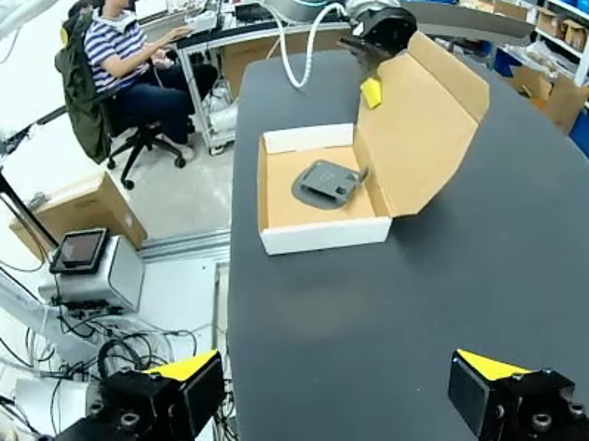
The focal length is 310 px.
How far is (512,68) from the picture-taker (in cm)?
177.2

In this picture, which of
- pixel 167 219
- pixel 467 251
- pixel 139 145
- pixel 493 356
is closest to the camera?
pixel 493 356

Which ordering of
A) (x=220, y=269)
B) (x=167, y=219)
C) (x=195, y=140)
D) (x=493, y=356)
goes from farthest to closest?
1. (x=195, y=140)
2. (x=167, y=219)
3. (x=220, y=269)
4. (x=493, y=356)

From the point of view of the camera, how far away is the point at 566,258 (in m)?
0.299

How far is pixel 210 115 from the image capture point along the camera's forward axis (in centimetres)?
172.6

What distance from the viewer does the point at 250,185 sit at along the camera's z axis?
443 mm

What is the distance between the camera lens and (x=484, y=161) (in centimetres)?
43.6

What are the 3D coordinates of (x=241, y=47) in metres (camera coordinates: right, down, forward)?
(-0.321, -0.951, 1.514)

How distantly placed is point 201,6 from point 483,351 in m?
2.939

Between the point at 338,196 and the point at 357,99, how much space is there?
303 mm

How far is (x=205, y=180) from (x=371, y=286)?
4.876 ft

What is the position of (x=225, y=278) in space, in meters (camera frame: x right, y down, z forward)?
(-0.274, 0.218, 1.179)

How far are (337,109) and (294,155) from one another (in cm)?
16.1

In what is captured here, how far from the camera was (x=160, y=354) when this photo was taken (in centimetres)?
93.5

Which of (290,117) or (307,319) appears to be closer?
(307,319)

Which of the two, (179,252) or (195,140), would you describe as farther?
(195,140)

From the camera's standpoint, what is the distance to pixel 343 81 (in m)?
0.652

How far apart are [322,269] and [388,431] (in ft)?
0.606

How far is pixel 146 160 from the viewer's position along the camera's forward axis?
190.5 centimetres

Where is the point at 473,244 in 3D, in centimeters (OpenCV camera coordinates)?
(21.8, 2.6, 33.6)

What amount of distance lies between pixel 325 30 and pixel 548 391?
1657mm

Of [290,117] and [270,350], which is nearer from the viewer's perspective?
[270,350]

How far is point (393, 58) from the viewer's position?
0.413 meters
